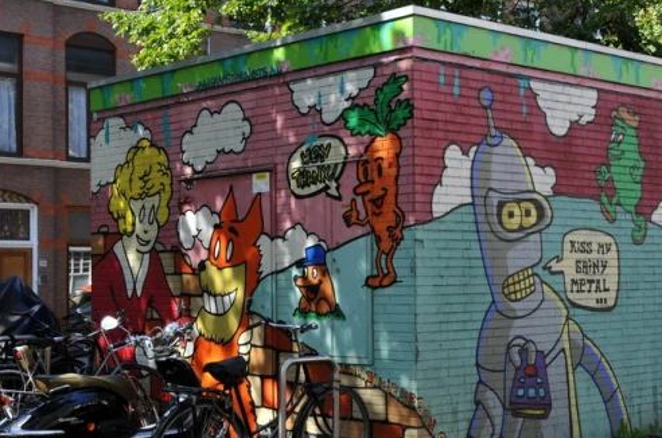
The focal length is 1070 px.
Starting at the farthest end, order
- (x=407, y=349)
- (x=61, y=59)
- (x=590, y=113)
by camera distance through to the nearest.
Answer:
(x=61, y=59) > (x=590, y=113) > (x=407, y=349)

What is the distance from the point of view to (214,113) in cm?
1090

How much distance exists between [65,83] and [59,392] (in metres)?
17.0

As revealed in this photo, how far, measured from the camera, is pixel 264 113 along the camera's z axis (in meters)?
10.3

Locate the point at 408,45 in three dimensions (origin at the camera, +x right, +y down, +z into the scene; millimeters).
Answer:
(652, -1468, 8976)

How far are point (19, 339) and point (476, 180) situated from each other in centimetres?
444

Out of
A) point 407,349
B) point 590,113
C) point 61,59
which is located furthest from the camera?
point 61,59

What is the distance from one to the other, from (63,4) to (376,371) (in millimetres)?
18019

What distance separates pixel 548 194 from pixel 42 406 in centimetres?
487

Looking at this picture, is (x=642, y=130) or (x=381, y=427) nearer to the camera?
(x=381, y=427)

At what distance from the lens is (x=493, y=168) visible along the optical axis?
9.53 m

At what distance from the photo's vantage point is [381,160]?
922 cm

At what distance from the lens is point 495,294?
9.43 metres

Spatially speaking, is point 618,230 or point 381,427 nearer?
point 381,427

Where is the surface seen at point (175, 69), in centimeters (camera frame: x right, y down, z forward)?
(-164, -159, 1138)

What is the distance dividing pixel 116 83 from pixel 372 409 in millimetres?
5167

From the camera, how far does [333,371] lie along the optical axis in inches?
350

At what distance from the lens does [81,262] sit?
24810 mm

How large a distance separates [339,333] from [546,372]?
1964 millimetres

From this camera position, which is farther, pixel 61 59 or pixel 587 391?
pixel 61 59

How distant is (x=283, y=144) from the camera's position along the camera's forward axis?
1017 cm

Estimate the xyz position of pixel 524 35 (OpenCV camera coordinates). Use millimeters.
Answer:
(1788, -1701, 9817)

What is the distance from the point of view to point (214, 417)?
818 cm
